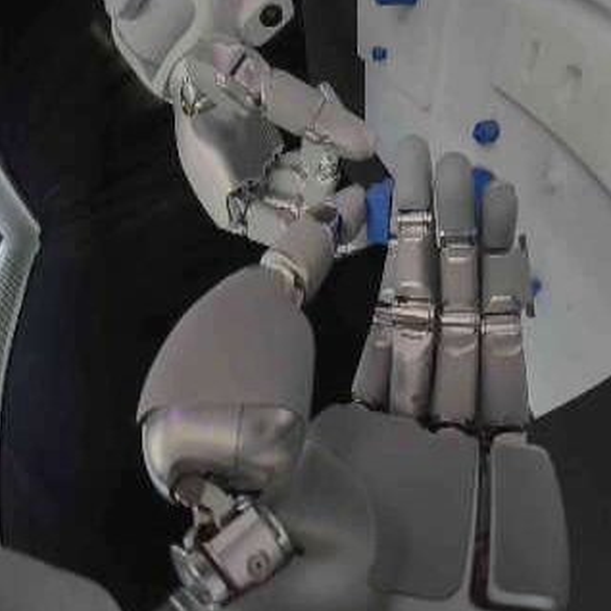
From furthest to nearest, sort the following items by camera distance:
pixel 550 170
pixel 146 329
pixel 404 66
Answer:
pixel 146 329 → pixel 404 66 → pixel 550 170

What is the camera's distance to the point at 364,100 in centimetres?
34.5

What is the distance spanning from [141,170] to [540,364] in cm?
158.7

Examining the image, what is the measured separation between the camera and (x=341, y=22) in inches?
12.33

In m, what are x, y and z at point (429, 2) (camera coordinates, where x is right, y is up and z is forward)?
(0.092, 0.188, 0.129)

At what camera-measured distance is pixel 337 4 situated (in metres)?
0.300

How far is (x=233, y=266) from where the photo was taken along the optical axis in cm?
79.9

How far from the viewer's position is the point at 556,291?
12.7 centimetres

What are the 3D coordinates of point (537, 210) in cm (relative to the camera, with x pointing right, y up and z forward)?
(15.5, 4.6, 12.5)

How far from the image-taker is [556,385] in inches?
5.73

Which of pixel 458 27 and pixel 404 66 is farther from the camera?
pixel 404 66

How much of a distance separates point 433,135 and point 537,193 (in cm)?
12.3

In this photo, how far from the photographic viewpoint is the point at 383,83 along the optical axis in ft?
0.863

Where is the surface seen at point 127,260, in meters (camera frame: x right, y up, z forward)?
(-0.731, 0.121, 0.936)

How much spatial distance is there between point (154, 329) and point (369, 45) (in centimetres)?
84.4

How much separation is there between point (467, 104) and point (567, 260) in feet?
0.404

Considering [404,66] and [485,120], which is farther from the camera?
[404,66]

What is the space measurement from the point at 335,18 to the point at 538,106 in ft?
1.281

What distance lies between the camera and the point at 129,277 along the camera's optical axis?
896mm

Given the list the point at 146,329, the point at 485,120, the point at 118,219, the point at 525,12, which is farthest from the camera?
the point at 118,219

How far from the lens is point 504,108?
12.0 centimetres

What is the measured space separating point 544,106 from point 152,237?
1148mm

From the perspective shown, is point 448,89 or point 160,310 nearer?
point 448,89
